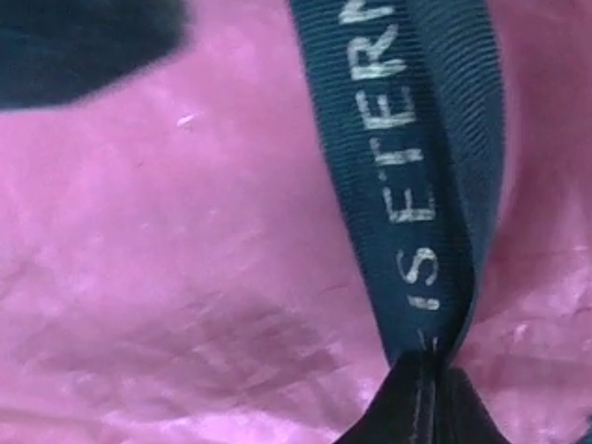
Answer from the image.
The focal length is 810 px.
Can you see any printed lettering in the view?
Yes, there are pale letters printed on a dark strap.

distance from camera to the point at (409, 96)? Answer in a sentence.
Measured from the camera, the point at (409, 96) is 12.8 cm away.

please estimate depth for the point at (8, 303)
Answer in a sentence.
The range from the camera to the point at (8, 303) is 16.8 cm.

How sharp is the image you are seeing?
Somewhat soft and blurry

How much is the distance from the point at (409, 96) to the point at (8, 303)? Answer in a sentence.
The segment joining the point at (409, 96) and the point at (8, 303) has a length of 9.0 cm.

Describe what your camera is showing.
A dark ribbed strap or ribbon with pale printed letters lies against a shiny, wrinkled pink surface, with its lower end at the dark gripper tips.

